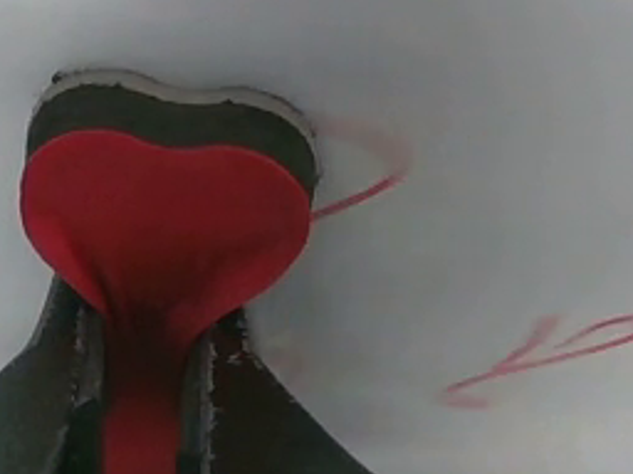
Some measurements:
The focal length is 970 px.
Q1. Depth reading at the spot at (275, 448)? Give it in centimeters. Leave out the unit.
A1. 8.7

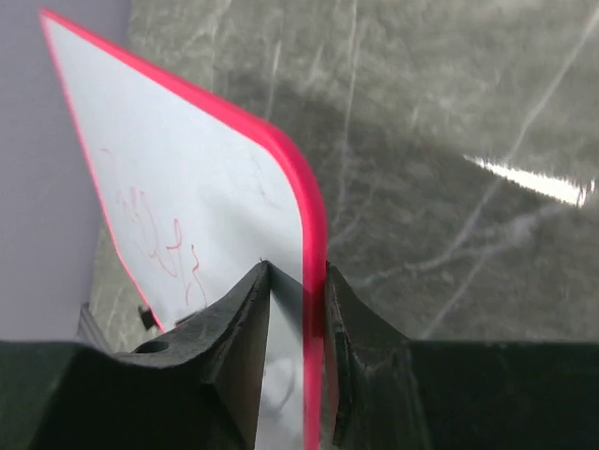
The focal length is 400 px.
Q2. Depth reading at the spot at (373, 23)? Give it in centimeters. Leave out the unit.
A2. 31.1

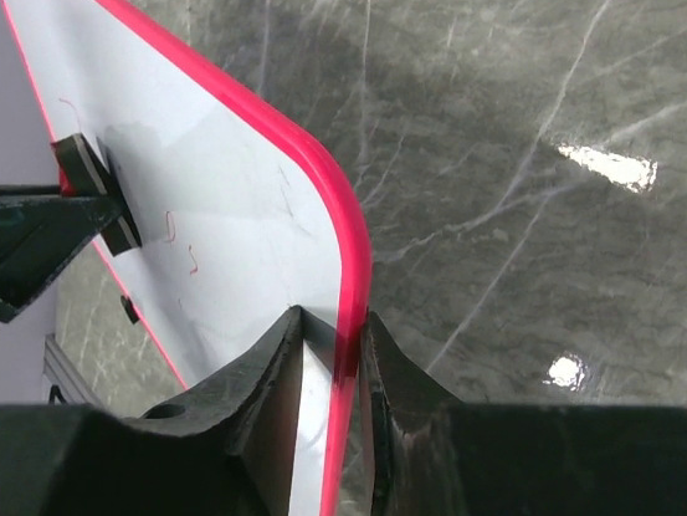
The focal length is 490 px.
Q3. Depth reading at the spot at (357, 148)? Give it in centimeters. Leave out the unit.
A3. 32.5

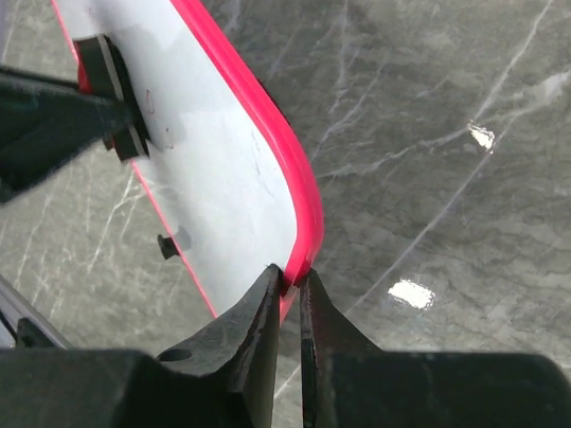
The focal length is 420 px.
Q4. Depth reading at the spot at (403, 61)? Give it in centimeters. Leave out the unit.
A4. 28.8

